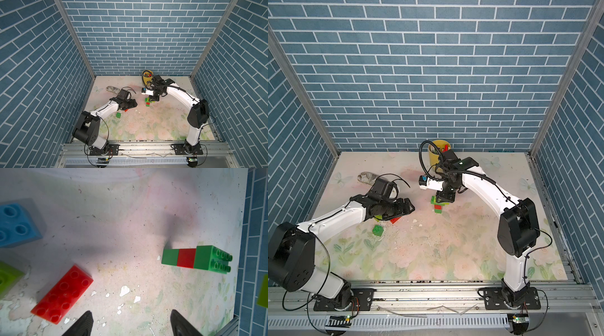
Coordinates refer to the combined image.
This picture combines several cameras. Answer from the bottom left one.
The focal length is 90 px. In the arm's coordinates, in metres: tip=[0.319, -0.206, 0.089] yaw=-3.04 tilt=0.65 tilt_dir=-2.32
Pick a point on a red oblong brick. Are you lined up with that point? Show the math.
Red oblong brick: at (62, 294)
Where the gripper would land, going straight down: (109, 287)
Gap right in the picture ≈ -0.062 m
Gap up in the picture ≈ 0.008 m (measured in the arm's xy plane; from this camera angle, the point appears below the landing spot)
Picture right, in the arm's axes = (cos(yaw), sin(yaw)) = (cos(-3.04), sin(-3.04)) = (-0.995, -0.101)
Picture up, in the arm's axes = (-sin(yaw), cos(yaw)) = (0.101, -0.995)
Move = gap right × picture right + gap up × picture up = -0.062 × (-0.995, -0.101) + 0.008 × (0.101, -0.995) = (0.062, -0.002) m
New position = tip + move = (0.319, -0.206) + (0.062, -0.002) = (0.381, -0.208) m
Distance to move = √(0.062² + (-0.002)²) = 0.062 m
Lined up (within 0.02 m)? 0.062 ≥ 0.02, so no
